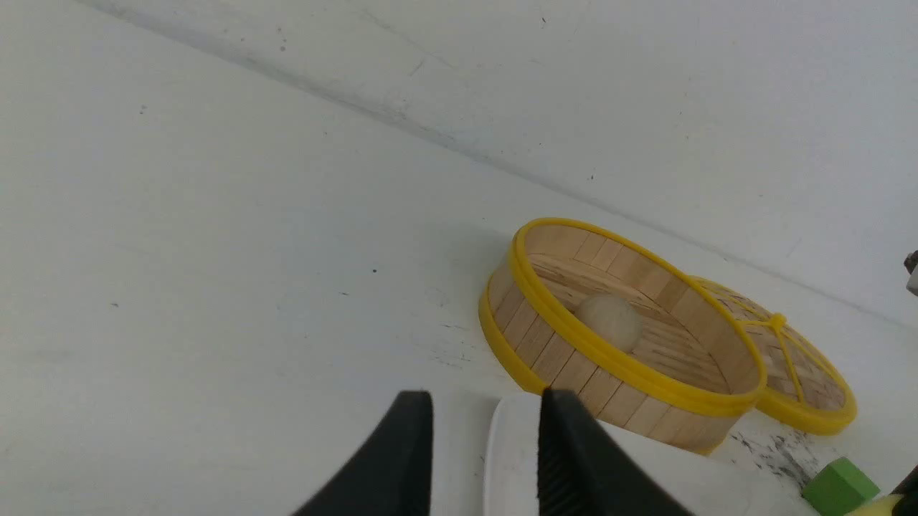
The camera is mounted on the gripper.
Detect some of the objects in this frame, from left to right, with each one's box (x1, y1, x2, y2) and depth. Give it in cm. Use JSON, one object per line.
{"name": "bamboo steamer basket", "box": [479, 219, 766, 454], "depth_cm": 53.9}
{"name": "yellow object", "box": [479, 219, 766, 418], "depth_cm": 43.3}
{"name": "white cutting board", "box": [483, 393, 817, 516], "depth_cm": 44.9}
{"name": "bamboo steamer lid", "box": [695, 278, 857, 435], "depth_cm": 62.0}
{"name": "yellow object", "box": [695, 278, 857, 435], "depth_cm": 59.3}
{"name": "green block", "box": [801, 457, 880, 516], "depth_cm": 49.5}

